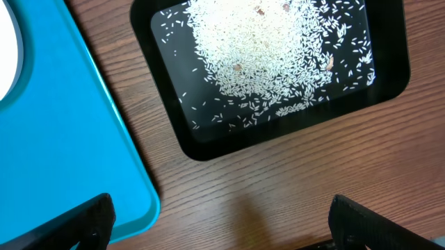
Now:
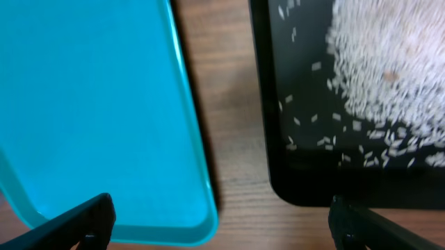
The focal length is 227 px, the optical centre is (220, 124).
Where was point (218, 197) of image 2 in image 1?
[156, 183]
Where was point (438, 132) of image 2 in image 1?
[274, 95]
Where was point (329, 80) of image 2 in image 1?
[204, 76]
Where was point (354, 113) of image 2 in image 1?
[226, 94]
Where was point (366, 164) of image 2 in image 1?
[245, 126]
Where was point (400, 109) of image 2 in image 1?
[250, 86]
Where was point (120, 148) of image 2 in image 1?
[65, 166]
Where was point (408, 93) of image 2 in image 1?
[250, 76]
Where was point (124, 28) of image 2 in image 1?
[53, 68]
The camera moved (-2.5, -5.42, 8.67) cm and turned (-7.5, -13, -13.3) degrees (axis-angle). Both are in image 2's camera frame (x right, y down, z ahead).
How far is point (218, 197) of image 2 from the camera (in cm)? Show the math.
Same point in image 1: (156, 183)
Lens distortion: small
Corrected for the turn = (156, 183) rotated by (7.5, 13, 13.3) degrees = (202, 141)
Disparity in y = 141 - 197 = -56 px
Pixels from centre = 141 - 124 = 17 px
Depth = (focal length · move down - pixels from centre · move ahead) / disparity = (227 · (-5.42) - 17 · 8.67) / (-56) = (-1230.34 - 147.39) / (-56) = -1377.73 / (-56) = 24.6 cm
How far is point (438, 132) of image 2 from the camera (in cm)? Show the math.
Same point in image 1: (274, 95)
Lens distortion: small
Corrected for the turn = (274, 95) rotated by (7.5, 13, 13.3) degrees = (344, 82)
Disparity in x = 344 - 438 = -94 px
Pixels from centre = 344 - 220 = 124 px
Depth = (focal length · move right - pixels from centre · move ahead) / disparity = (227 · (-2.5) - 124 · 8.67) / (-94) = (-567.5 - 1075.08) / (-94) = -1642.58 / (-94) = 17.5 cm
